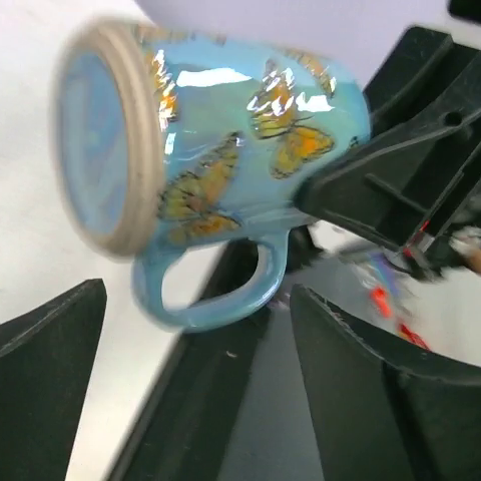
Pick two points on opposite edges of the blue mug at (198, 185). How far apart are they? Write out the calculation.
True size ~ 11.7 cm
Edge pixels: (173, 326), (226, 38)
Size in pixels = sqrt((226 - 173)**2 + (326 - 38)**2) = 293 px
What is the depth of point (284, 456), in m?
0.630
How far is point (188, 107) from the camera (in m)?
0.118
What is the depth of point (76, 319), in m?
0.120
